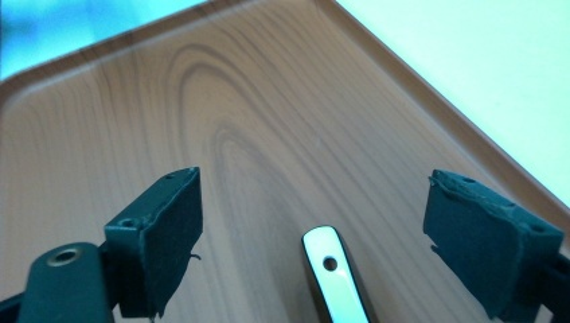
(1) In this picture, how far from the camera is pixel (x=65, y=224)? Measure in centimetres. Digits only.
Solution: 16.5
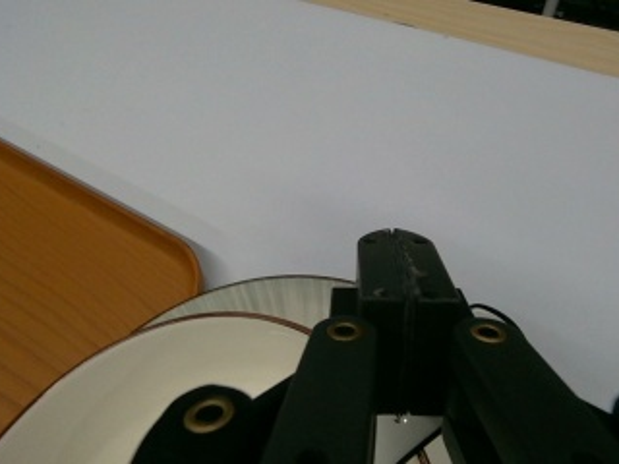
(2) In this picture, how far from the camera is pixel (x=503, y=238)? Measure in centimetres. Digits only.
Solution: 20.7
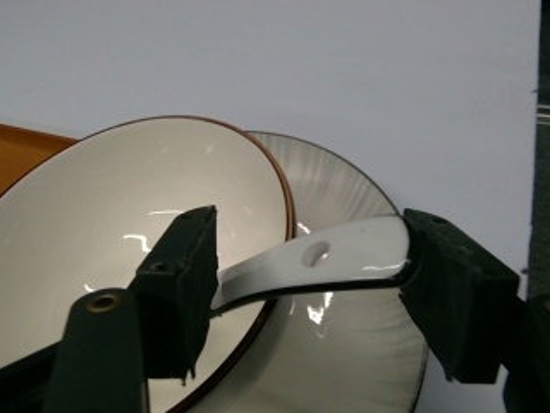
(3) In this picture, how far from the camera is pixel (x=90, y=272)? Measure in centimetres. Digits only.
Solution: 15.3
